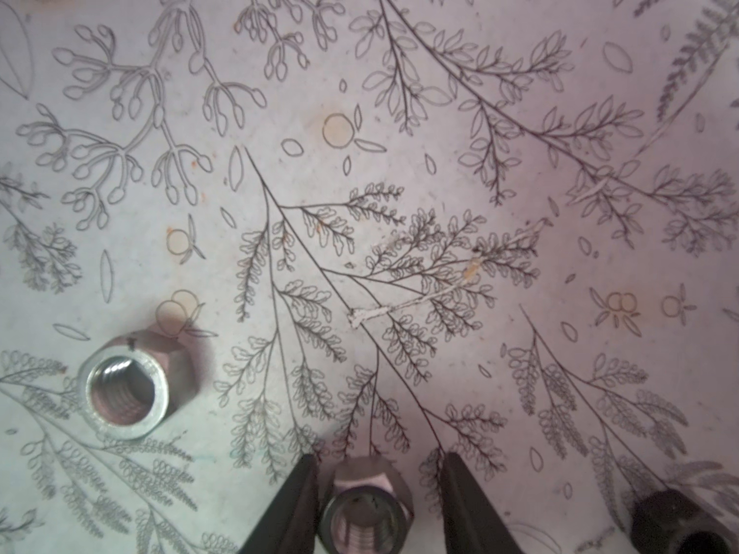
For the silver nut @ column 363, row 525 to get to the black nut @ column 684, row 540, it must be dragged across the image to the right.
The vertical direction in the image that takes the gripper toward the silver nut @ column 363, row 525 is down.
